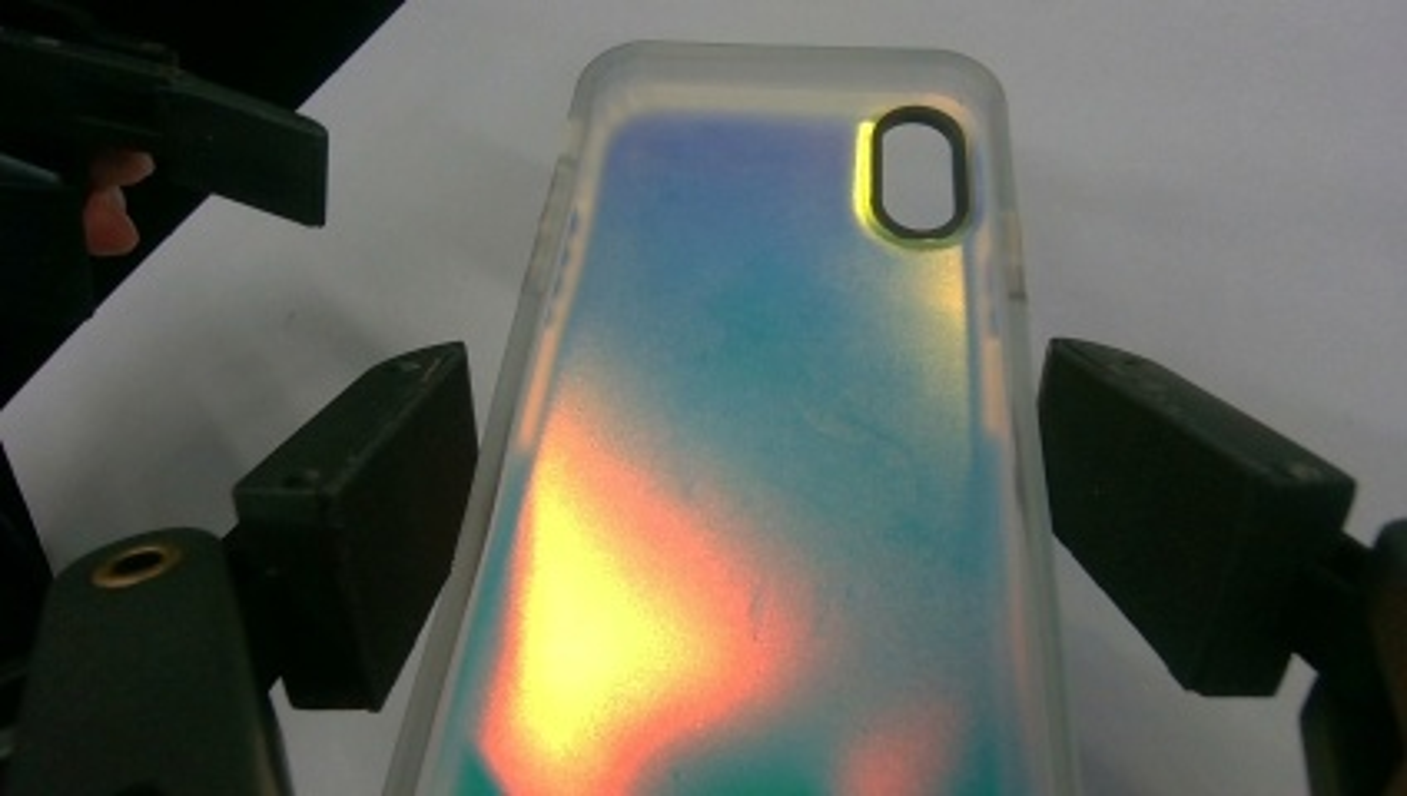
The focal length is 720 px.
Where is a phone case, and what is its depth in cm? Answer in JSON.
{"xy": [748, 608], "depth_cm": 7.7}
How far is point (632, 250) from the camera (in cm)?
9.9
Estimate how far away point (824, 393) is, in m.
0.090
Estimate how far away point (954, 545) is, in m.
0.078
